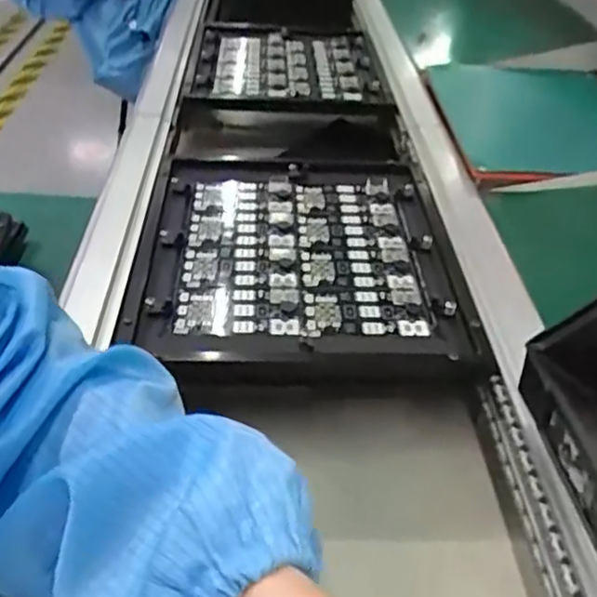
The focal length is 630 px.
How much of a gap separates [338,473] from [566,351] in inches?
9.04

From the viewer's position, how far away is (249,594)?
0.733ft

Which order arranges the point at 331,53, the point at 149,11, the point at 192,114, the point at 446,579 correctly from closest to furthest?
the point at 446,579
the point at 331,53
the point at 192,114
the point at 149,11

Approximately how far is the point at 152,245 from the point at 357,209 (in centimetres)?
20.6

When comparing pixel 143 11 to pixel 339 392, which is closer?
pixel 339 392

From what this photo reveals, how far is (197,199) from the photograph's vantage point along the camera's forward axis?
61.5 cm

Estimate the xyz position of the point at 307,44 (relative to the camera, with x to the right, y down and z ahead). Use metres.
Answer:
(0.014, -0.397, 0.982)

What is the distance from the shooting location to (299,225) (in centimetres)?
59.2

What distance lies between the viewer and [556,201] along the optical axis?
0.66 meters

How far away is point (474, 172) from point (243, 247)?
271mm

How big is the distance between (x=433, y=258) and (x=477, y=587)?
26.7 cm

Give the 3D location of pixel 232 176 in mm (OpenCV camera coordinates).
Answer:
(-70, -130, 667)

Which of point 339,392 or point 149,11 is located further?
point 149,11

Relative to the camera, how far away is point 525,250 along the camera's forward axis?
724 millimetres

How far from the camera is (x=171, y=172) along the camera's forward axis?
2.064 ft

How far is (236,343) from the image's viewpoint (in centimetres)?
47.0

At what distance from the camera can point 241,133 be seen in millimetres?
1090

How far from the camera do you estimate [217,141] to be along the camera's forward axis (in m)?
1.12

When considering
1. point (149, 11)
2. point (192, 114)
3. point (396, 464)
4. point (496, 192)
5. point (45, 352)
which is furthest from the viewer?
point (149, 11)

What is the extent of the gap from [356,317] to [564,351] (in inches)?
6.70

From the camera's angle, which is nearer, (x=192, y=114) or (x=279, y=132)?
(x=279, y=132)

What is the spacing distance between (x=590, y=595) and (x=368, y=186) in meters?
0.43

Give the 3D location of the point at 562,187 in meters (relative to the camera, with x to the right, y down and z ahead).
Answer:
(0.274, -0.116, 0.654)
